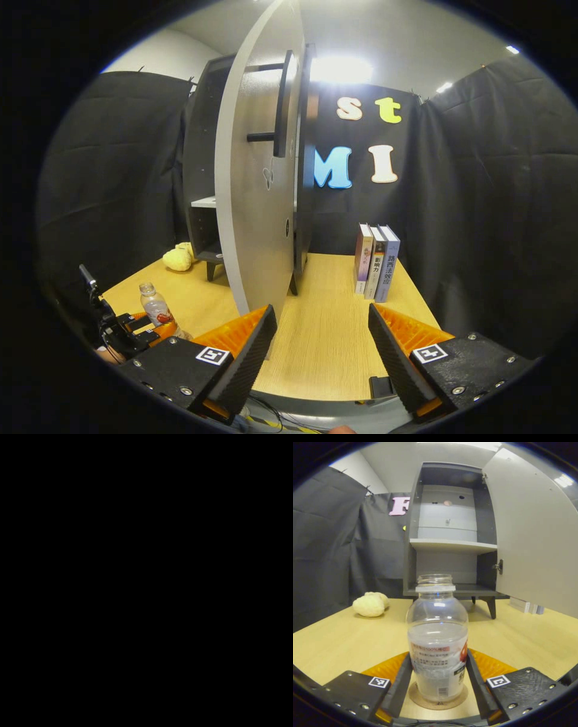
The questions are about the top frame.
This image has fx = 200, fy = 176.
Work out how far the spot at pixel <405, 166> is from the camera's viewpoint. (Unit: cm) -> 93.7
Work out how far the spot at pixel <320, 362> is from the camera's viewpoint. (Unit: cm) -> 30.0
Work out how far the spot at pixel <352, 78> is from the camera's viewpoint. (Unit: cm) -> 95.6
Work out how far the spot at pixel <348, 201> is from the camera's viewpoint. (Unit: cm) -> 102.0
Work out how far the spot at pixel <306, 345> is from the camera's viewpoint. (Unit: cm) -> 36.1
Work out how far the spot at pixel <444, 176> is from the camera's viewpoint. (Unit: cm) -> 70.7
